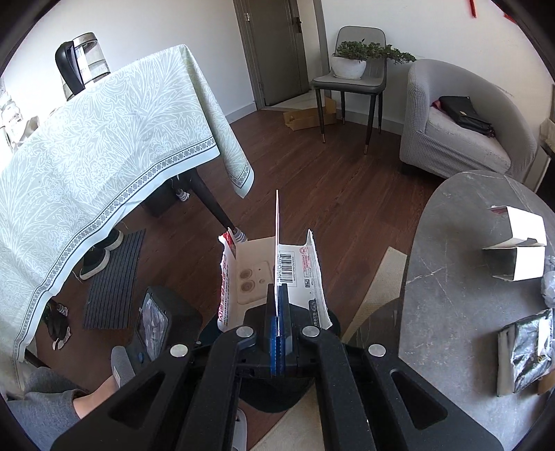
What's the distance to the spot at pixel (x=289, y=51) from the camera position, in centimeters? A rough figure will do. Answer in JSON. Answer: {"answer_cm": 177}
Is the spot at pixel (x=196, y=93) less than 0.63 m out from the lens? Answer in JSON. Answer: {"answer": true}
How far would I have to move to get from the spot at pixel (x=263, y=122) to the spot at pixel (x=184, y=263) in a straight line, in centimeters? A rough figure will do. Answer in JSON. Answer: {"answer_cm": 144}
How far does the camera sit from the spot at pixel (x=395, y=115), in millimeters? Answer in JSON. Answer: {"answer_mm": 1220}
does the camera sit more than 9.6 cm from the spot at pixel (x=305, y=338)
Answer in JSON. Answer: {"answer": false}
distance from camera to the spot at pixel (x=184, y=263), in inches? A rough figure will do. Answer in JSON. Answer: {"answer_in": 33}
